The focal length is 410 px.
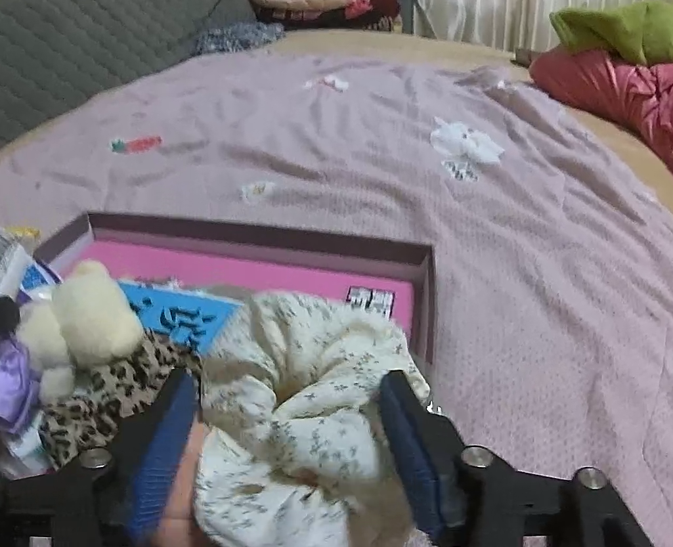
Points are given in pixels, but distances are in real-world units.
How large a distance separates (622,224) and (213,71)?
0.78 meters

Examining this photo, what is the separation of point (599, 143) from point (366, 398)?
0.59 metres

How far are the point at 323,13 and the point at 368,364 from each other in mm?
1793

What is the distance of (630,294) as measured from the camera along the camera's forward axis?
264 mm

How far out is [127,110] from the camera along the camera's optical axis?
579 mm

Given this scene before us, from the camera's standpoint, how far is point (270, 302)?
0.465 ft

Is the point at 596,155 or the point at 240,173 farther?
the point at 596,155

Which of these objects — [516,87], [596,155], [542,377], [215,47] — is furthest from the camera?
[215,47]

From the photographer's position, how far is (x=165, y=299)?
0.863 ft

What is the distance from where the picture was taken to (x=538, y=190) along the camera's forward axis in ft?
1.26

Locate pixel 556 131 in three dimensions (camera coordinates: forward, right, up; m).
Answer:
(0.490, 0.317, 0.198)

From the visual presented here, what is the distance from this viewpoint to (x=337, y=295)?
272 millimetres

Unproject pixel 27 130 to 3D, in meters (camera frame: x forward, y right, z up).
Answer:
(0.602, -0.609, 0.293)

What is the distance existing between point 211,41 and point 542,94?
101.7cm

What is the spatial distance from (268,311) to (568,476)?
17.1 cm

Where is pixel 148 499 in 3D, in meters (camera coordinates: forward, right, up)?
(0.069, -0.038, -0.048)

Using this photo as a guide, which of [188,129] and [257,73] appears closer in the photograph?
[188,129]

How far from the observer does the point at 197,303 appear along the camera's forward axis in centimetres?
26.1

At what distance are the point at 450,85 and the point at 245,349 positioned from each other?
0.73 m

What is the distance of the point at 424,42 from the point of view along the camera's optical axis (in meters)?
1.26

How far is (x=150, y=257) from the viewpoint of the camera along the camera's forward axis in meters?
0.30

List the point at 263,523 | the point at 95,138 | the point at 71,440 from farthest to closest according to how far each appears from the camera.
the point at 95,138 > the point at 71,440 > the point at 263,523

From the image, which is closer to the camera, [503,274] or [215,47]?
[503,274]
